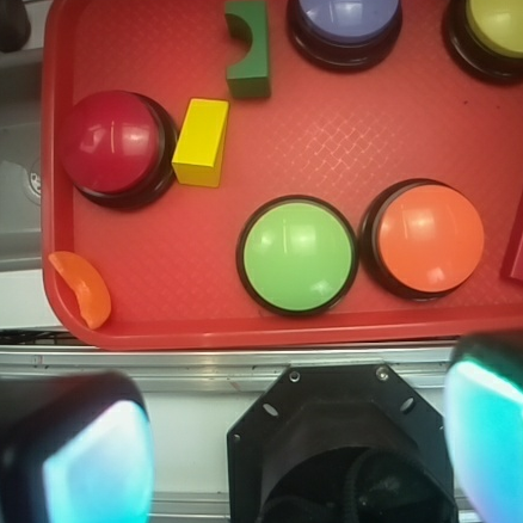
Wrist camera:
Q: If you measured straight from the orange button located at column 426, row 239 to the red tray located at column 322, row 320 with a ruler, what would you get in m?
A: Around 0.104 metres.
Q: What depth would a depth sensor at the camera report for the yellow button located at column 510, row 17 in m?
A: Around 0.303 metres.
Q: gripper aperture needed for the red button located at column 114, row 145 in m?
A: Around 0.087 metres.
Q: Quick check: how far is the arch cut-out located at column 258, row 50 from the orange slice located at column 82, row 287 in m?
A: Around 0.234 metres.
